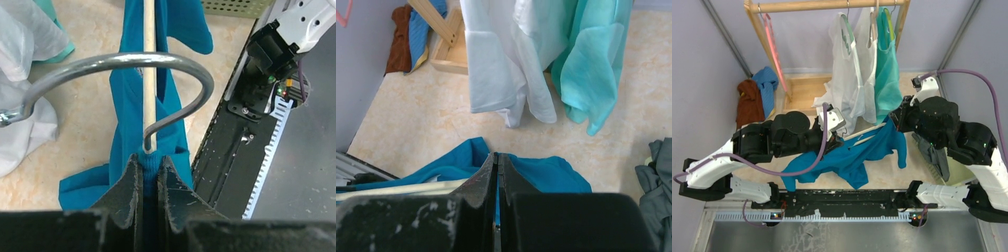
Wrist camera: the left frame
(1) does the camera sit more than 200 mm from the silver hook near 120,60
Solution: no
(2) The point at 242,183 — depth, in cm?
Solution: Its depth is about 52.7 cm.
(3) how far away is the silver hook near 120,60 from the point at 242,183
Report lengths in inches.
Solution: They're about 19.0 in apart.
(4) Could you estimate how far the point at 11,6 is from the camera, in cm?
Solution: It's about 29.8 cm away.
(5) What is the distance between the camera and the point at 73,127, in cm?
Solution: Its depth is about 53.6 cm.
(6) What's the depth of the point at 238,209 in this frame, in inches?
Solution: About 20.2 in from the camera.
